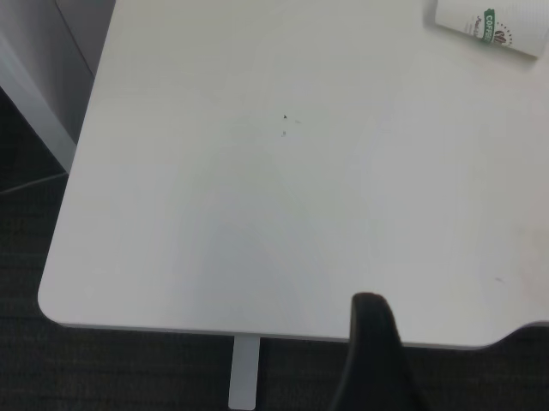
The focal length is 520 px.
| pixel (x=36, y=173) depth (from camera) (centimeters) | 161 |
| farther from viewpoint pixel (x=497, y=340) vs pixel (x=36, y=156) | pixel (x=36, y=156) |
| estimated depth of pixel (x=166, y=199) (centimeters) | 53 |
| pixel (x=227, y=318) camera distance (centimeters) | 48 |
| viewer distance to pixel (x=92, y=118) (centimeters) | 58 |
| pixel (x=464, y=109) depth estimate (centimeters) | 57 |
